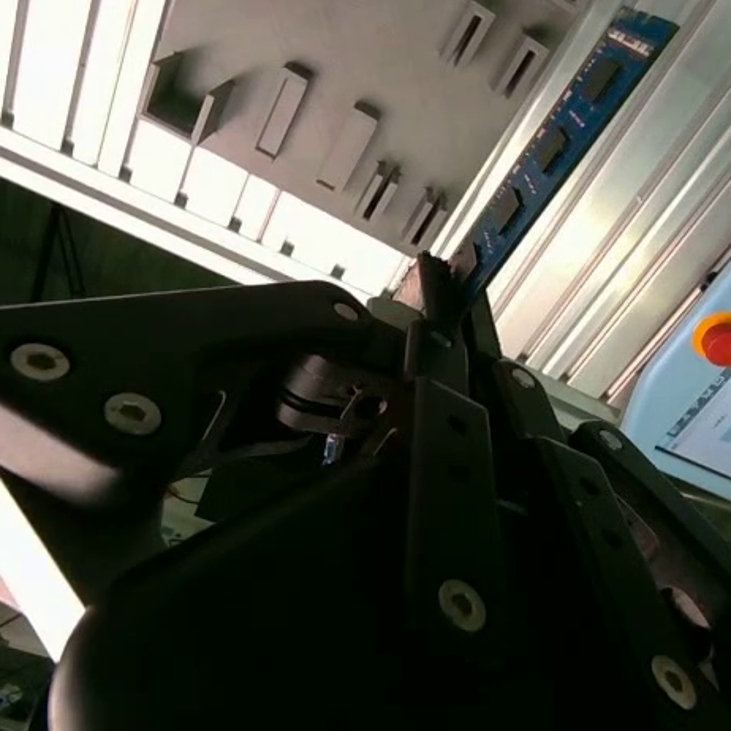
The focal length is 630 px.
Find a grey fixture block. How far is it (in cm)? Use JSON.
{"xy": [295, 78], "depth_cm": 37.0}
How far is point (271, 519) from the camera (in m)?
0.074
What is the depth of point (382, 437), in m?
0.101
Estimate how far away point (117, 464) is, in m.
0.069
